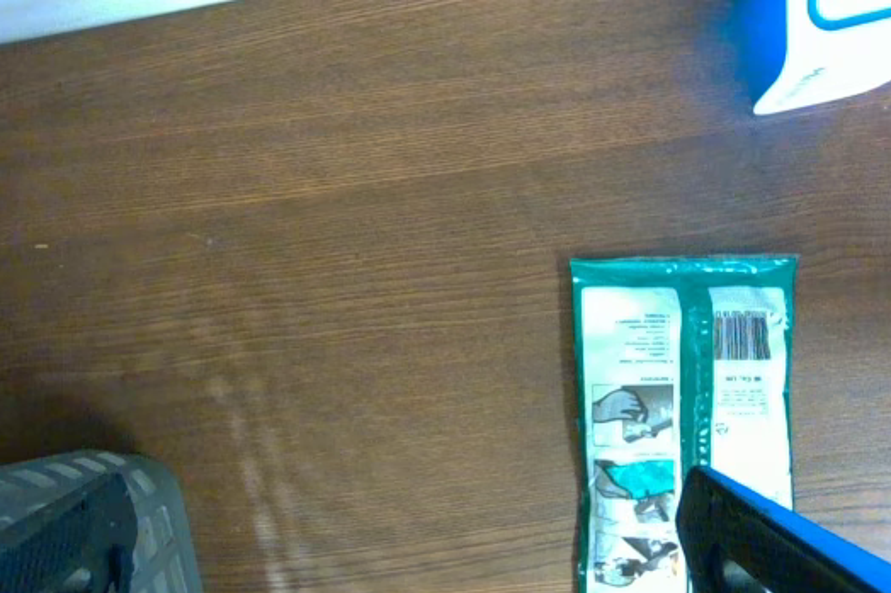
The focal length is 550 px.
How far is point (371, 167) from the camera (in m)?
0.384
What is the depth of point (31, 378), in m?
0.396
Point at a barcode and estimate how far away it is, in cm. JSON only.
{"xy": [742, 345], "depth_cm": 34.6}
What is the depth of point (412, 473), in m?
0.374
